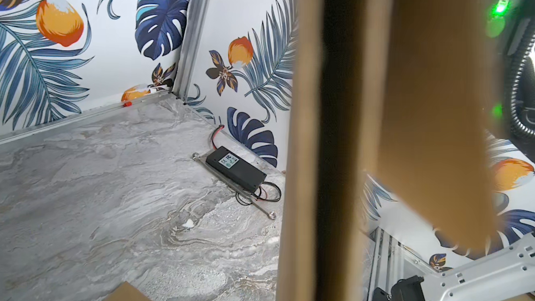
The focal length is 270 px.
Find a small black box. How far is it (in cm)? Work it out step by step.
Location: (224, 161)
Endpoints: (211, 153), (260, 184)
Apparent size = √((260 − 211)² + (184 − 153)²) = 58 px
Actual size ≈ 14.0 cm
Distance = focal length × actual size ÷ apparent size = 270 × 14.0 ÷ 58 = 65.2 cm
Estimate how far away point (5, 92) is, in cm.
46.1
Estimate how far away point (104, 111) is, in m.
0.623
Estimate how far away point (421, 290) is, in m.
0.475
